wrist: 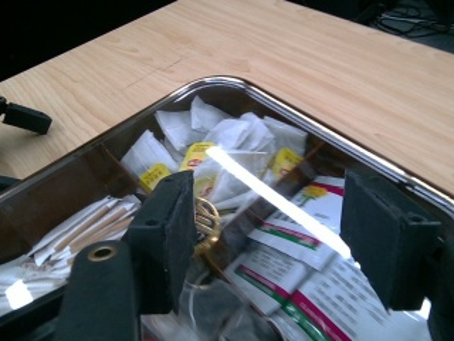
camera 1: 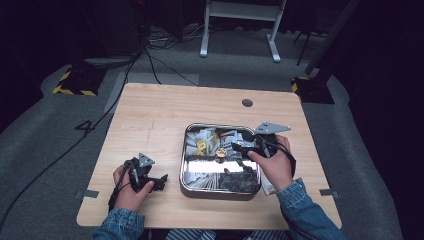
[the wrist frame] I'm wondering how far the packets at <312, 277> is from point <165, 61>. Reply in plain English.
The Euclidean distance from point <165, 61> to the packets at <312, 277> measures 13.8 inches.
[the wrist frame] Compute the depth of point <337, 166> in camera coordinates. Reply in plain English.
Point <337, 166> has a depth from the camera of 9.1 inches.
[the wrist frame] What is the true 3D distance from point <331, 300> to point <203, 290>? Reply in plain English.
distance from point <331, 300> to point <203, 290> is roughly 2.7 inches
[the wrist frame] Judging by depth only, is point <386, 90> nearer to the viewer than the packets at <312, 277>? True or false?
false
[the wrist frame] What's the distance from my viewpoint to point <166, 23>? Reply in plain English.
The distance from the camera to point <166, 23> is 19.4 inches.
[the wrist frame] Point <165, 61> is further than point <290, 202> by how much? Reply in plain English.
Point <165, 61> is farther from the camera than point <290, 202> by 7.7 inches.
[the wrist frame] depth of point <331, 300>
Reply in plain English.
Point <331, 300> sits 6.3 inches from the camera.
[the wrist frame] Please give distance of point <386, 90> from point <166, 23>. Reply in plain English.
The real-world distance between point <386, 90> and point <166, 23> is approximately 13.7 inches.
